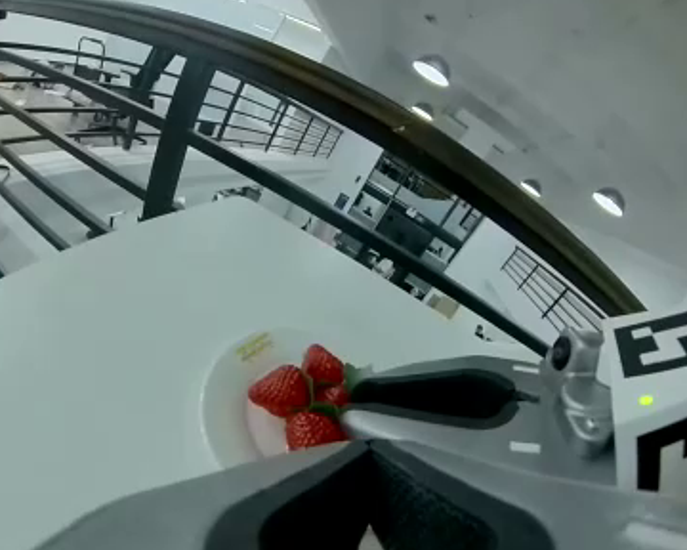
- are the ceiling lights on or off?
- on
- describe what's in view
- A gripper over a white table with strawberries on a white plate, next to a dark railing overlooking an office-like space.
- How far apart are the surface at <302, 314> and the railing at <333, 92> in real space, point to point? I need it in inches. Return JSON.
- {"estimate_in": 16.4}
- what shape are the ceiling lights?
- round
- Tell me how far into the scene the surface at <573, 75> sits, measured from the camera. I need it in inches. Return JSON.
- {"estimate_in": 112.8}
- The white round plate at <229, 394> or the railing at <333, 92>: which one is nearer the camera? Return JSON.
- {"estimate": "white round plate"}
